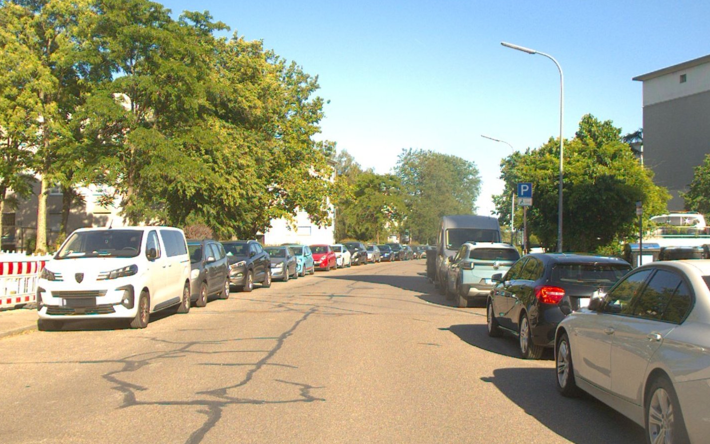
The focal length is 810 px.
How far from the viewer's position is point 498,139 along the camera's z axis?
194 feet

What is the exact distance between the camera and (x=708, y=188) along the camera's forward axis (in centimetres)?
6049

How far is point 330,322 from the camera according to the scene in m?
15.4

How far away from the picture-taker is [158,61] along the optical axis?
112 feet

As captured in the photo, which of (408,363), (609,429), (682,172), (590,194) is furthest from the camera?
(682,172)

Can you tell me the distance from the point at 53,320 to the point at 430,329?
22.3 ft

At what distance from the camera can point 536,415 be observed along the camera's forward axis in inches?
291

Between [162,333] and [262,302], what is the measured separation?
6.87m

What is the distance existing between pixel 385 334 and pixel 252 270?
13.7 meters

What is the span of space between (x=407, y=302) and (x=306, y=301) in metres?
2.61

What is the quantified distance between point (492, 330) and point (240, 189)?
4115cm

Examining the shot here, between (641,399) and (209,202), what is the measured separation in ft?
162

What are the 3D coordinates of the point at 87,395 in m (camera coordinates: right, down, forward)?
(-2.69, 1.66, 8.03)

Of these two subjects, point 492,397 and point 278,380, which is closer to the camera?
point 492,397

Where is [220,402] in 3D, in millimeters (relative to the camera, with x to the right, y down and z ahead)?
(-1280, 1630, 7617)

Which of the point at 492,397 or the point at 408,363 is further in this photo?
the point at 408,363

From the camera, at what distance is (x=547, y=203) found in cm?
3355

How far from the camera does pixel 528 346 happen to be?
37.3 ft

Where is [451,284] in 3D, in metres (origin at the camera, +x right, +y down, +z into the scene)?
(2.64, 1.61, 22.11)

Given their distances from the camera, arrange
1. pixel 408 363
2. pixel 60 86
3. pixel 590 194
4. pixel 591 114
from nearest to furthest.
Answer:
pixel 408 363, pixel 590 194, pixel 591 114, pixel 60 86

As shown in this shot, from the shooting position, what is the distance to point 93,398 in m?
7.92

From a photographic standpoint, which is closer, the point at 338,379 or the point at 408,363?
the point at 338,379

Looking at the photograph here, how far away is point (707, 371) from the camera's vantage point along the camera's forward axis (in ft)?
17.0
